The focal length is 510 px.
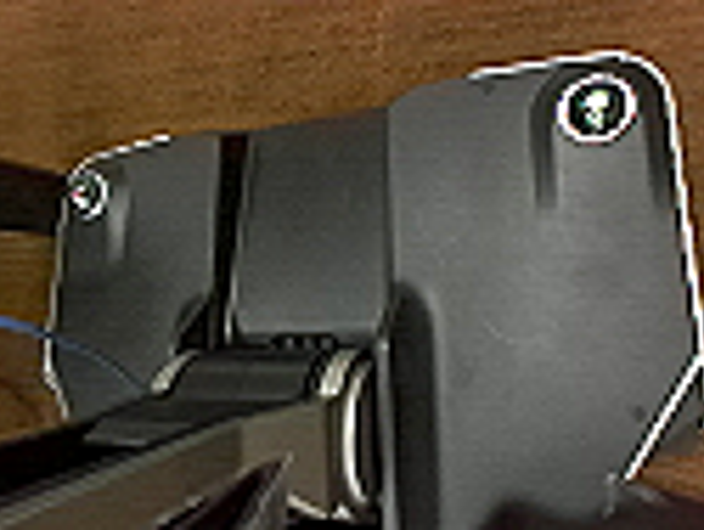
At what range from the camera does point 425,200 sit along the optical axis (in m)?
0.44

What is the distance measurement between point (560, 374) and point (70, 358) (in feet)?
1.68

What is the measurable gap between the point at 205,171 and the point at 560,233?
0.36 meters

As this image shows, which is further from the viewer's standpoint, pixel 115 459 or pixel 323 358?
pixel 323 358

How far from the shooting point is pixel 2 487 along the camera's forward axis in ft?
0.76

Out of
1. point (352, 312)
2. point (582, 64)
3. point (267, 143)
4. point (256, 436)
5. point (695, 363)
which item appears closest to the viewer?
point (256, 436)

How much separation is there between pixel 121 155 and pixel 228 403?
384mm

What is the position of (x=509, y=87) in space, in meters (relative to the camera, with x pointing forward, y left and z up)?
(0.427, -0.134, 0.151)

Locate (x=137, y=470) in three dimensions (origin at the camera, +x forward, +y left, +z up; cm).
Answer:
(21.9, 9.0, -8.7)

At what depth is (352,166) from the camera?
1.728ft

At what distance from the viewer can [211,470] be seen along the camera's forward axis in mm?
252

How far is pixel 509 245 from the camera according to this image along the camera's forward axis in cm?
40.9

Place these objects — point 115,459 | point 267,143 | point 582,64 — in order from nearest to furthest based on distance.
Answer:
point 115,459
point 582,64
point 267,143

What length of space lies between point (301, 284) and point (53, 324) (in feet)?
1.01

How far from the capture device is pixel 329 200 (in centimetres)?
52.6

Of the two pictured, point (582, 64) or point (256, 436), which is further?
point (582, 64)

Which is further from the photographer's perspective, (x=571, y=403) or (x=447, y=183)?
(x=447, y=183)

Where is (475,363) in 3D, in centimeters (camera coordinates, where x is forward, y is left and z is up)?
(40.1, -9.8, -7.8)

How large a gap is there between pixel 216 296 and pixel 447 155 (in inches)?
10.49

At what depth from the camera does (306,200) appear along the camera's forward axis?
0.54 m

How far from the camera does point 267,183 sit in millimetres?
561

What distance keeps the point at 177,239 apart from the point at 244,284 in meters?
0.09

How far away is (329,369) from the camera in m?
0.36
